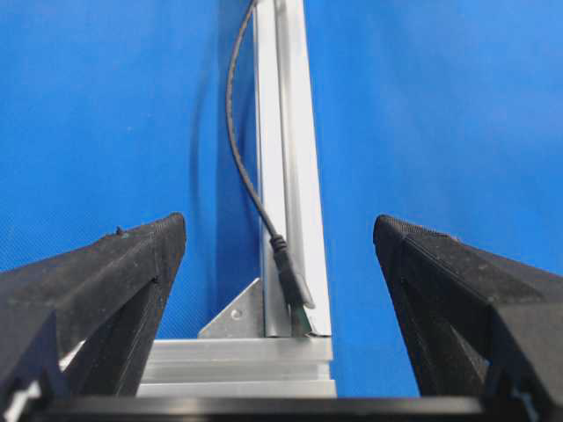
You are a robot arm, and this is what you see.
Does the photo show a corner bracket? True or false?
True

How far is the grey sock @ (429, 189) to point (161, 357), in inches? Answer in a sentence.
I can't find the grey sock in this picture.

Which is nearer to us in this shot, point (412, 206) or point (541, 322)? Answer in a sentence.
Measured from the camera, the closer of point (412, 206) and point (541, 322) is point (541, 322).

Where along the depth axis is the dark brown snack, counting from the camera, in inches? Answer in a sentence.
I don't see any dark brown snack in this image.

